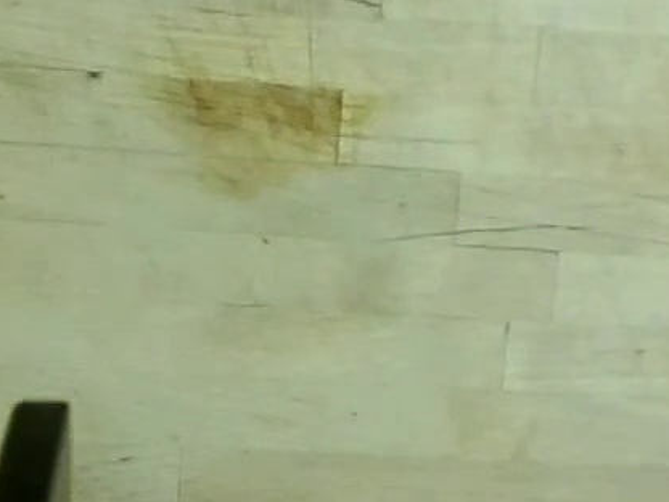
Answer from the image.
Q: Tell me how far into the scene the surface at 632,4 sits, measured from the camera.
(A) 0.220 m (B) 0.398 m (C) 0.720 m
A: B
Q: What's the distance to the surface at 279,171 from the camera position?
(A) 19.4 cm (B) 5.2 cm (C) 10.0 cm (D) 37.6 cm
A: D
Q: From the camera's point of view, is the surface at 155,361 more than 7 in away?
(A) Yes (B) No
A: A
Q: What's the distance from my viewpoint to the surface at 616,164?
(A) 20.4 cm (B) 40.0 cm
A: B
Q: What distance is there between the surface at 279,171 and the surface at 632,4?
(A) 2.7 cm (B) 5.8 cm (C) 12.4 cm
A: C
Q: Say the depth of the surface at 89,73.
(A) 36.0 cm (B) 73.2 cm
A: A
